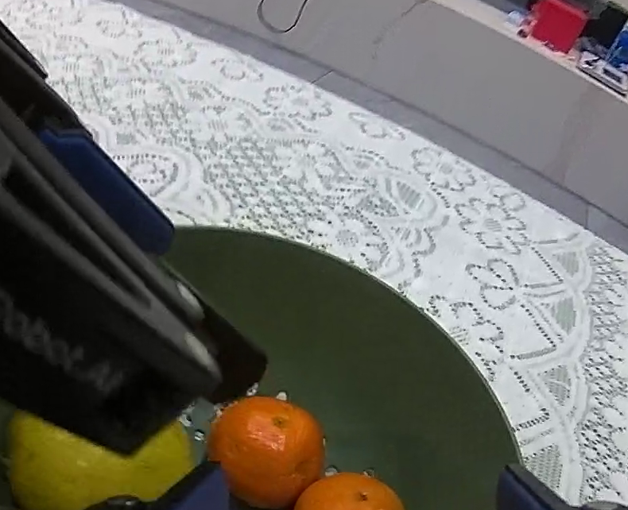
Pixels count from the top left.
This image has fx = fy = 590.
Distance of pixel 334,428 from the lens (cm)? Somewhere near 26.3 cm.
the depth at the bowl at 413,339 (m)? Around 0.234 m.
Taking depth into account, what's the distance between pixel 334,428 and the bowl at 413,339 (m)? The distance is about 0.062 m.
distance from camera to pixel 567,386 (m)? Pixel 567,386 sits about 0.345 m away.
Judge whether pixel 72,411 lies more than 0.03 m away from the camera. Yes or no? yes
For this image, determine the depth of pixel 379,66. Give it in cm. 156.3 cm or so.
